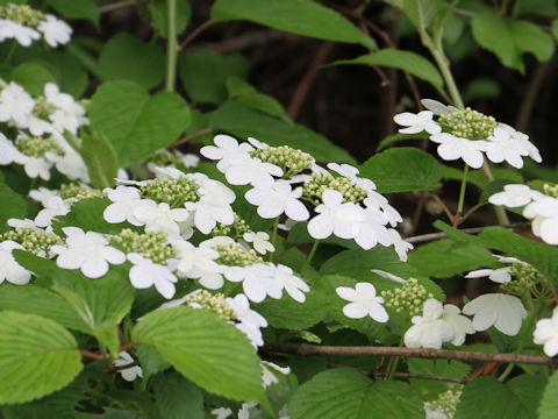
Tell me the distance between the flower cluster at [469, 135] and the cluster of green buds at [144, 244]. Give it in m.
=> Around 0.210 m.
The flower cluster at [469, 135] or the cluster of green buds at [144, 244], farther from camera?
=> The flower cluster sits farther back.
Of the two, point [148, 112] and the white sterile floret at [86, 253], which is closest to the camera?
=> The white sterile floret at [86, 253] is the nearer one.
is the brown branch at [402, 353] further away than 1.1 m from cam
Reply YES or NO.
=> NO
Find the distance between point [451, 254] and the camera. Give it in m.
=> 0.604 m from the camera.
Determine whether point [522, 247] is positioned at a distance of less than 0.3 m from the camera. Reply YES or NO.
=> NO
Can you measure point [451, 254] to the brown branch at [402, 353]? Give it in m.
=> Around 0.056 m, point to point.
